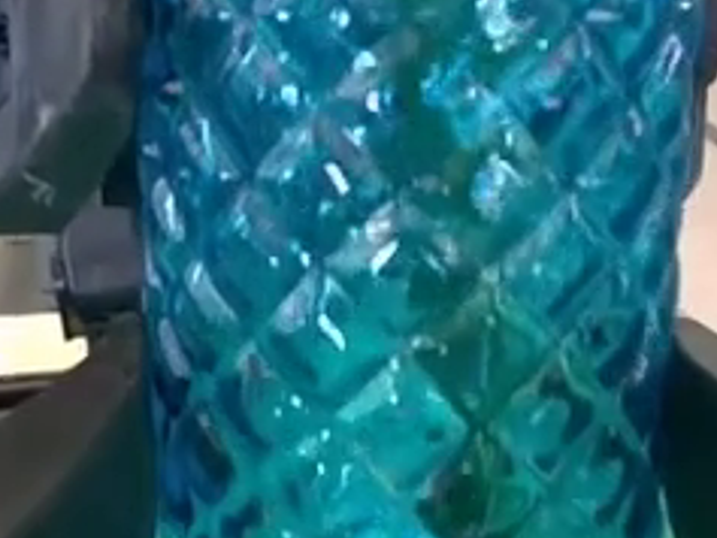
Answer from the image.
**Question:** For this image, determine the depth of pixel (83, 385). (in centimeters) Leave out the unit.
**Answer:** 8.6

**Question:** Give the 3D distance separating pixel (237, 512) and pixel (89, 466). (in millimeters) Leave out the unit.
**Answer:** 22

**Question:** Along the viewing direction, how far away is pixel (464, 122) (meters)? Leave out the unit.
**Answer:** 0.081

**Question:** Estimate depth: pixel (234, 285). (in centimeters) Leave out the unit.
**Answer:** 8.8

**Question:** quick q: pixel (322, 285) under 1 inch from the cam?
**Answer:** no

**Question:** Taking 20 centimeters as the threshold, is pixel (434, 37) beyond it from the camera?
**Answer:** no

